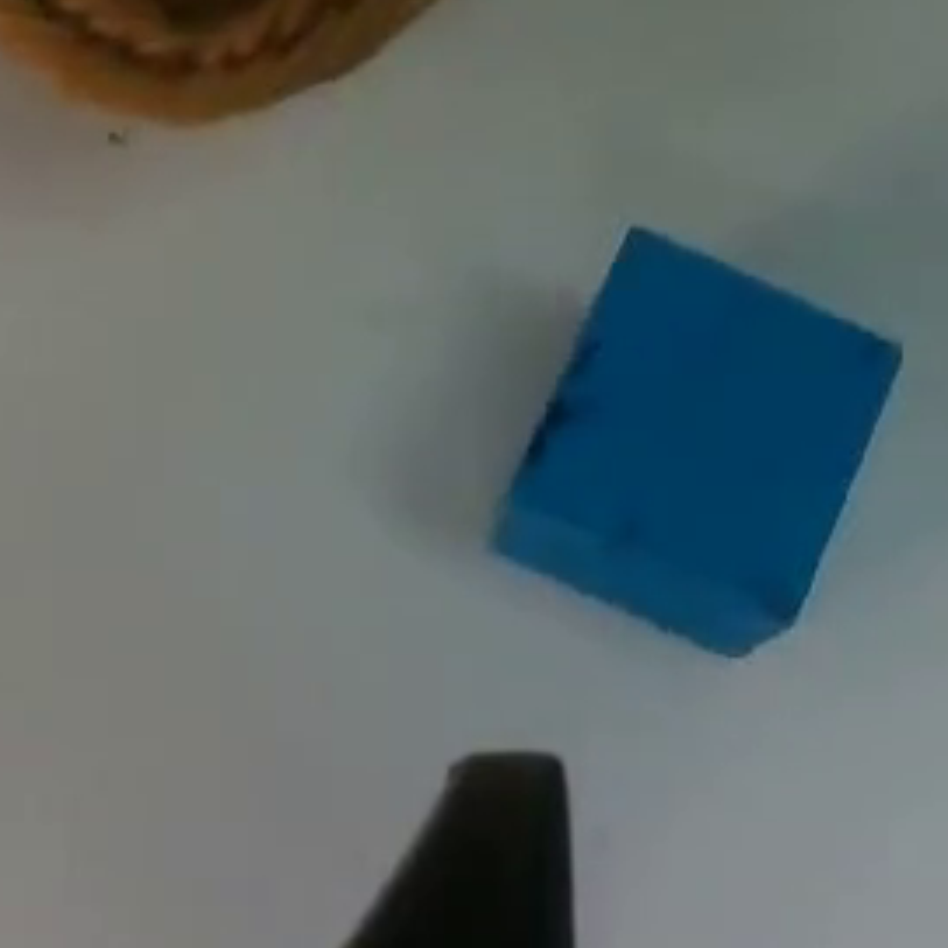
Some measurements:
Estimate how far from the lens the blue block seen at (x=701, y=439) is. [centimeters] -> Looks like 34.2 centimeters.
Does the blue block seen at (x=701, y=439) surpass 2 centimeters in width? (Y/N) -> Y
